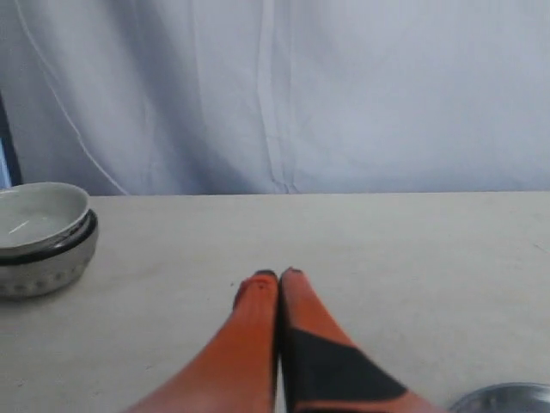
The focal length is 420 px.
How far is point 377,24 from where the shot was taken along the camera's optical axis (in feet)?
2.17

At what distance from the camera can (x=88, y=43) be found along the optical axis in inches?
24.84

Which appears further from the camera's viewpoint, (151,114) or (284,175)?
(284,175)

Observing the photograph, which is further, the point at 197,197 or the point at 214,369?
the point at 197,197

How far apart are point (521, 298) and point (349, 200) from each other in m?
0.28

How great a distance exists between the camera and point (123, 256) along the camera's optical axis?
20.66 inches

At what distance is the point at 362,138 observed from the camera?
2.426 feet

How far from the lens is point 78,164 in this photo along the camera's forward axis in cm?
70.9

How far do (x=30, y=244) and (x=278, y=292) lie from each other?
37.4cm

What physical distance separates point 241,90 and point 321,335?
0.63m

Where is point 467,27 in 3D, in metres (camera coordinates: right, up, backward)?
(0.307, 0.254, -0.677)

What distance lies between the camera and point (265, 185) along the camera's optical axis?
75.7 centimetres

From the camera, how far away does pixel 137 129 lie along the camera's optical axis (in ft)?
2.28

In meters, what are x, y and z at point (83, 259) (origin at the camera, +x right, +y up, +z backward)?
(-0.199, -0.075, -0.446)

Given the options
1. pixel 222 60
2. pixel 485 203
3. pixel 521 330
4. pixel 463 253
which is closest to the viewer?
pixel 521 330

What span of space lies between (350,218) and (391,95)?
0.23 meters

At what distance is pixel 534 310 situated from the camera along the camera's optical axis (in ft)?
1.58
